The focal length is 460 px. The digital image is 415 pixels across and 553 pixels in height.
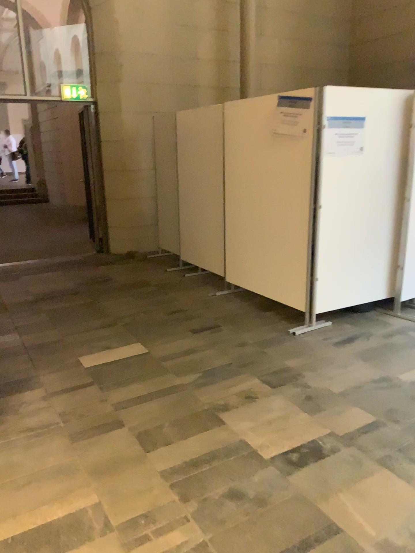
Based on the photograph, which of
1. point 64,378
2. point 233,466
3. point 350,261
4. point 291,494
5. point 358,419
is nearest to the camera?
point 291,494

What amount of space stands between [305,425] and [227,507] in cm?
75

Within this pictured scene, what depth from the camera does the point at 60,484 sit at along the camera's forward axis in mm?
2152

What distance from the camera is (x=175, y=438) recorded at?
2.47m

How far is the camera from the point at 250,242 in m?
4.45

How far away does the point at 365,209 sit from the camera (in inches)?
153

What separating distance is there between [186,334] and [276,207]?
4.44ft

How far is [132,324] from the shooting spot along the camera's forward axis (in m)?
4.06

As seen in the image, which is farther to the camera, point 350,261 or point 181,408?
point 350,261

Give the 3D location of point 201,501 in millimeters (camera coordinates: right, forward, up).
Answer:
(-25, 2031, -1019)

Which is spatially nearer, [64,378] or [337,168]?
[64,378]

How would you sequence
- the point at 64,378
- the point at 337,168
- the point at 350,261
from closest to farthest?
the point at 64,378
the point at 337,168
the point at 350,261

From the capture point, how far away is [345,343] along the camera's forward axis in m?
3.59

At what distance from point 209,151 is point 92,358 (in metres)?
2.62

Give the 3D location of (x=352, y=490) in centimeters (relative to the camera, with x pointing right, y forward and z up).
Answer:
(65, 207, -99)

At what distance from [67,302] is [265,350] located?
220 centimetres

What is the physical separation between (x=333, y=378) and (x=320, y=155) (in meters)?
1.67

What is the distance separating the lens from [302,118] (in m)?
3.62

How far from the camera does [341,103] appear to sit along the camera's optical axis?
11.6 ft

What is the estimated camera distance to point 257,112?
406cm

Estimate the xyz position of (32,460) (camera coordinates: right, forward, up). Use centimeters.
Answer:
(-88, 233, -96)

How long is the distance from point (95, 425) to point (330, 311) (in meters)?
2.34
